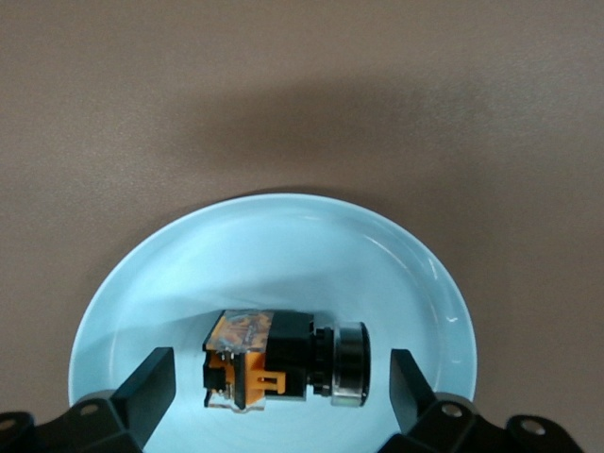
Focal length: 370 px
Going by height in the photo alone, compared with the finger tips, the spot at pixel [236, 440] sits lower.
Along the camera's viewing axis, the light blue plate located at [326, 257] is 17cm out.
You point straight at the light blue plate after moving 2cm right and 5cm up.
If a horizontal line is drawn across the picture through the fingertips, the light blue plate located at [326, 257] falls above it.
